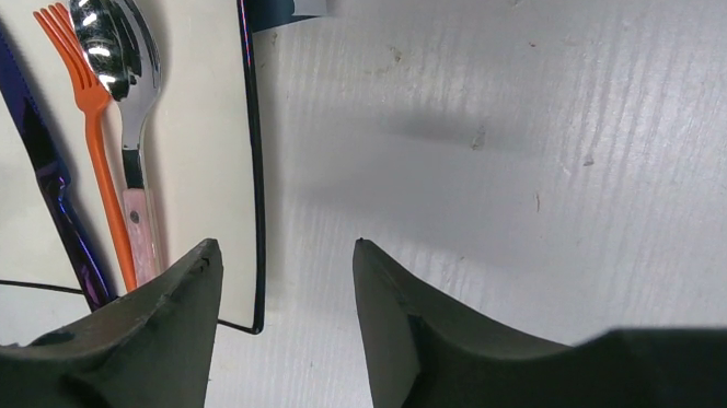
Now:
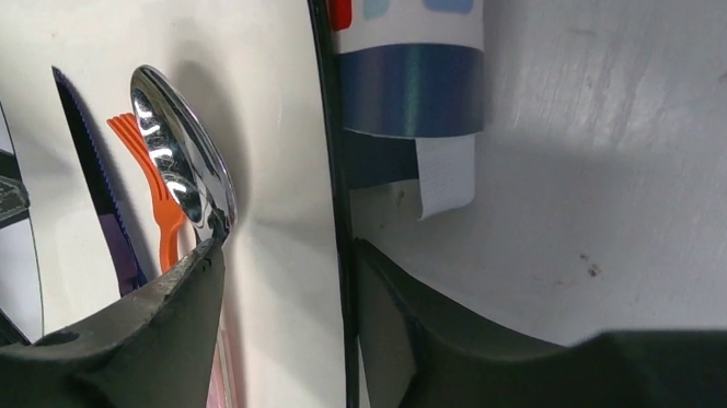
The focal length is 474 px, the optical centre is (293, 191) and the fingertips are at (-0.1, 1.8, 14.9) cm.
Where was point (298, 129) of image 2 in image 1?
out of view
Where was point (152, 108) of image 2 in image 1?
out of view
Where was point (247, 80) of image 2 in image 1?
out of view
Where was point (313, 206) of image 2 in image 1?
[226, 68]
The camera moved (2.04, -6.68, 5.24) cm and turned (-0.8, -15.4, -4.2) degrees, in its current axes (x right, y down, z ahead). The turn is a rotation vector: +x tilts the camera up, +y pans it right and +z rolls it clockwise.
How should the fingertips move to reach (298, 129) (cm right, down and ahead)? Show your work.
Match in image 1: out of view, so can't triangulate
Estimated depth ≈ 13.1 cm
Right of the camera = (x - centre x) × depth / focal length = (298 - 293) × 13.1 / 474 = 0.1 cm
Down from the camera = (y - centre y) × depth / focal length = (129 - 191) × 13.1 / 474 = -1.7 cm
Offset = (right, down, depth) - fingertips = (0.1, -1.7, 13.1) - (-0.1, 1.8, 14.9) = (0.2, -3.5, -1.8) cm
If I closed now, would that point be between the fingertips? no
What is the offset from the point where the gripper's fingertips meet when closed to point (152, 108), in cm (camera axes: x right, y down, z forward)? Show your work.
Match in image 1: out of view, so can't triangulate
Estimated depth ≈ 14.6 cm
Right of the camera = (x - centre x) × depth / focal length = (152 - 293) × 14.6 / 474 = -4.3 cm
Down from the camera = (y - centre y) × depth / focal length = (108 - 191) × 14.6 / 474 = -2.6 cm
Offset = (right, down, depth) - fingertips = (-4.3, -2.6, 14.6) - (-0.1, 1.8, 14.9) = (-4.2, -4.4, -0.3) cm
If I closed now, would that point be between the fingertips? no
